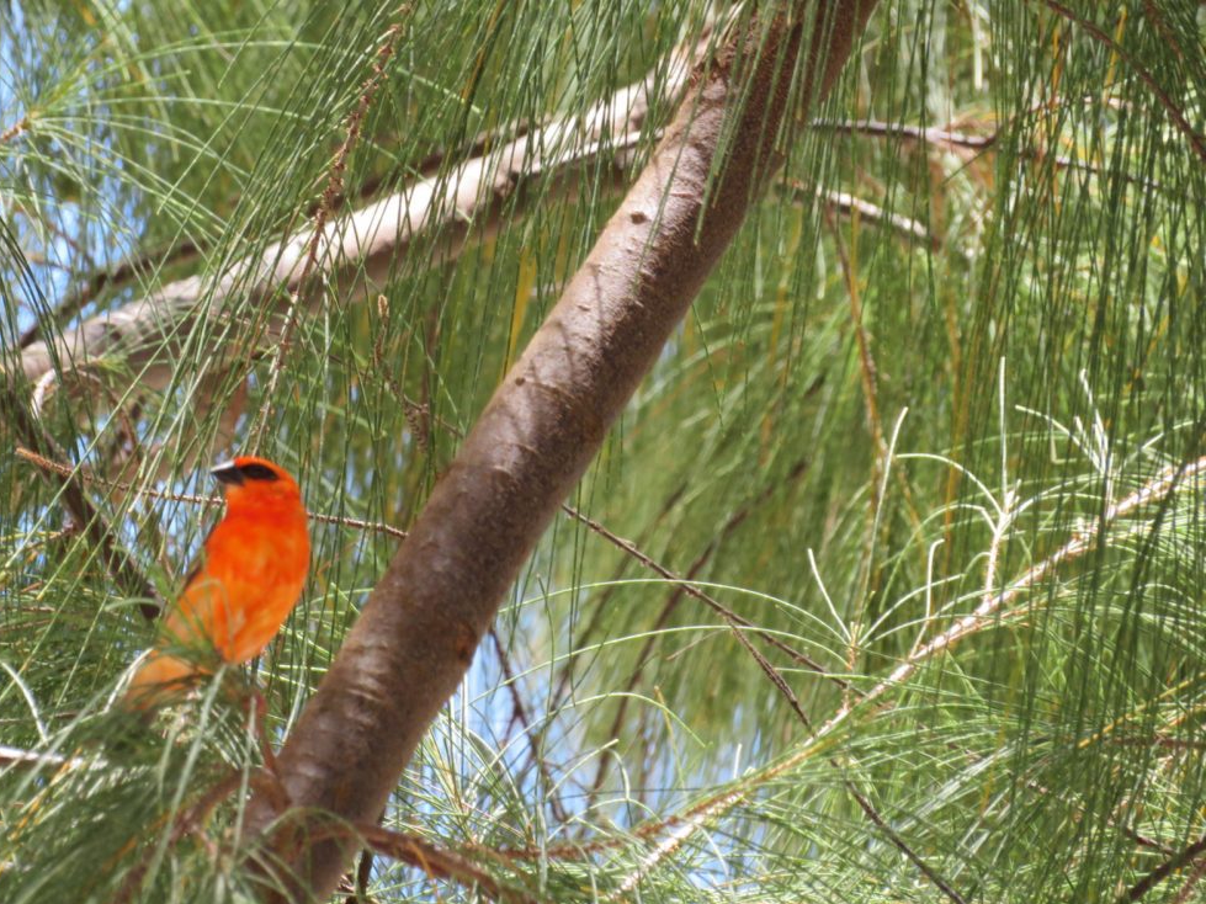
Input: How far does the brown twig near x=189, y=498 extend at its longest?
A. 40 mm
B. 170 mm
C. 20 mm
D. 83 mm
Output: B
